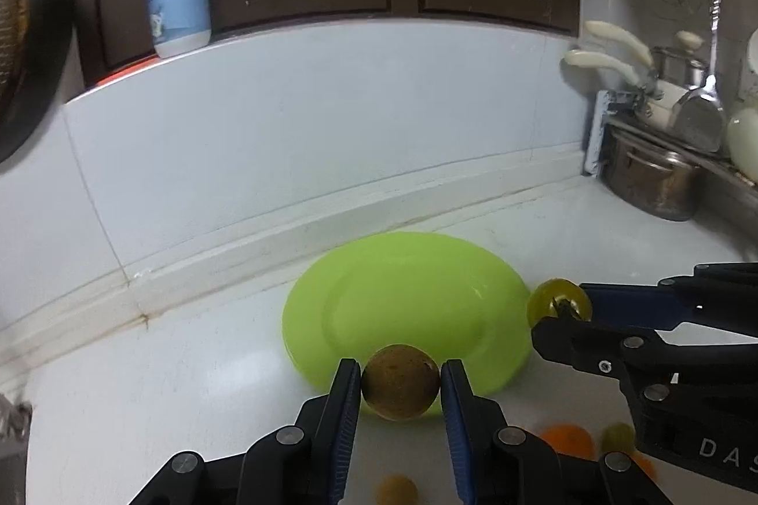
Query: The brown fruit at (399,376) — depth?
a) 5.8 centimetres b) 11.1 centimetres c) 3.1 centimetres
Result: b
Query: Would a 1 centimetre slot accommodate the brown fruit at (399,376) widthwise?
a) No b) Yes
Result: a
